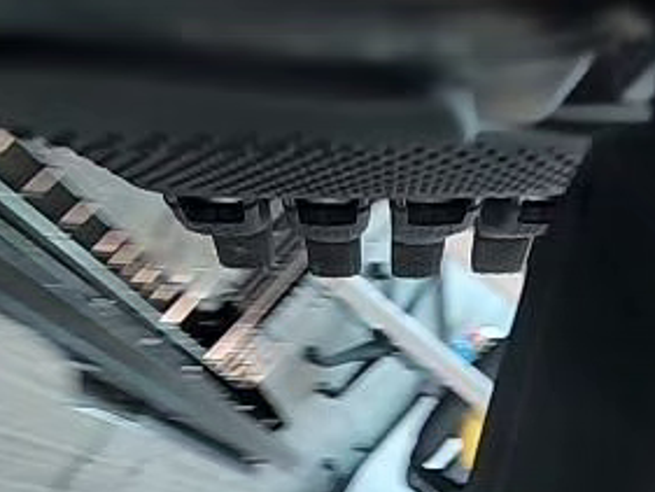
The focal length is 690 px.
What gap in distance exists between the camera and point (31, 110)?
6.7 centimetres

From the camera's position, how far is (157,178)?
3.48 inches

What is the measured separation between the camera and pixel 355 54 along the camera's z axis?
0.195ft

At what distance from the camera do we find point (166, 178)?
0.290ft

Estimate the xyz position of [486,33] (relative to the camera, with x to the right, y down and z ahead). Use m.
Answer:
(0.012, -0.016, 0.056)

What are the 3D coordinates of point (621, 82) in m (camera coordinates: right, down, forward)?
(0.024, -0.013, 0.058)

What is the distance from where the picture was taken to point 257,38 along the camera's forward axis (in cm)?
5.9

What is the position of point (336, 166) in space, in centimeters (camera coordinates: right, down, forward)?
(0.1, -0.9, 8.3)

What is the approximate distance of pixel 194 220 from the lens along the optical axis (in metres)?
0.12

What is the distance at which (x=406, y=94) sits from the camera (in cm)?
6.2

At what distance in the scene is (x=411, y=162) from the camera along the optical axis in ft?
0.26

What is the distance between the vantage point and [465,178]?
83 millimetres
